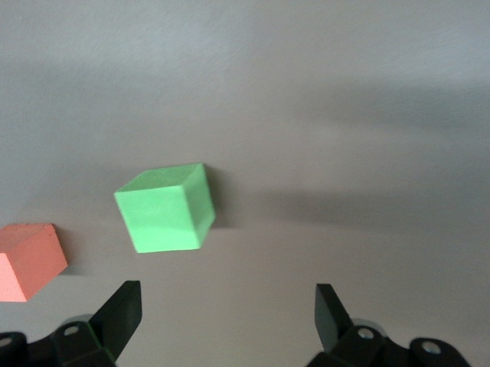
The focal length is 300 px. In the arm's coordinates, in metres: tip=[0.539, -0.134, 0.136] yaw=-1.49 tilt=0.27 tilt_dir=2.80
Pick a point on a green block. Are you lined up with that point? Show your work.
Green block: at (165, 204)
Where the gripper would land: (252, 201)
Error right in the picture ~ -0.066 m
Error up in the picture ~ 0.019 m
Picture right, in the arm's axes = (cos(yaw), sin(yaw)) = (cos(-1.49), sin(-1.49)) = (0.081, -0.997)
Picture up, in the arm's axes = (-sin(yaw), cos(yaw)) = (0.997, 0.081)
Move = error right * picture right + error up * picture up = -0.066 * (0.081, -0.997) + 0.019 * (0.997, 0.081) = (0.014, 0.067) m
Target = tip + move = (0.539, -0.134) + (0.014, 0.067) = (0.553, -0.067) m
Distance to move = sqrt(0.014**2 + 0.067**2) = 0.068 m
Lined up (within 0.02 m)? 0.068 >= 0.02, so no
